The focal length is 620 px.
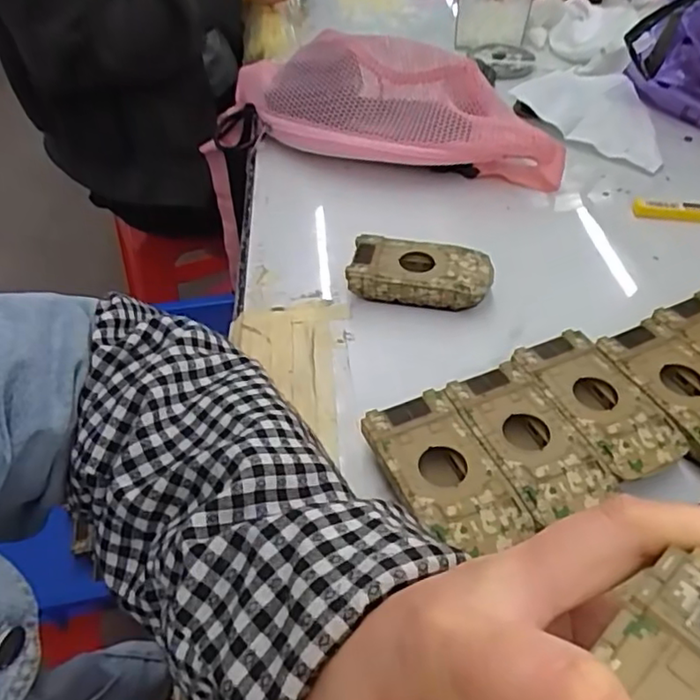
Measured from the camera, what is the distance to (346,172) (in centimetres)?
55.1

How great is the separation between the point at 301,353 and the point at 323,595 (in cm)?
22.8

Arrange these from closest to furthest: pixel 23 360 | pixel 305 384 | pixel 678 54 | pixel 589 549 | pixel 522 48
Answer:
pixel 589 549
pixel 23 360
pixel 305 384
pixel 678 54
pixel 522 48

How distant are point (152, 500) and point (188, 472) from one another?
0.066 feet

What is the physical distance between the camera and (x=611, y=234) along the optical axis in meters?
0.51

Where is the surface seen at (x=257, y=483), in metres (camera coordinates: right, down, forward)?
(-0.035, 0.051, 0.236)

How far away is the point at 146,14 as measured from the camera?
2.424 ft

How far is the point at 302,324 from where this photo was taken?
420 millimetres

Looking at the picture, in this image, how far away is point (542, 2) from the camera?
0.73 m

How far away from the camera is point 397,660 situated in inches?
6.06

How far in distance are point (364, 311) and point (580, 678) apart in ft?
1.07

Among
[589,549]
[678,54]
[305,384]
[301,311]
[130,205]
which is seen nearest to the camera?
[589,549]

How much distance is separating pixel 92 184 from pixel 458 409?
0.79 m

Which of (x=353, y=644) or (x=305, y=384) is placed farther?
(x=305, y=384)

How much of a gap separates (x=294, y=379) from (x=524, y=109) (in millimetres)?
415

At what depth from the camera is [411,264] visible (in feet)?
1.43

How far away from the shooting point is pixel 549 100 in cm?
61.8

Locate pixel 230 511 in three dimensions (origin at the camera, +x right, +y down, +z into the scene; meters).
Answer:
(-0.044, 0.060, 0.227)

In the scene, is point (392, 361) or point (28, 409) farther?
point (392, 361)

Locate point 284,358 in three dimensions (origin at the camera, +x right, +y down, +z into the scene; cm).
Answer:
(-4.2, 0.5, 39.4)

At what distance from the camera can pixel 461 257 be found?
0.43 metres

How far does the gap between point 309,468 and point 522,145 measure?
38.2 centimetres
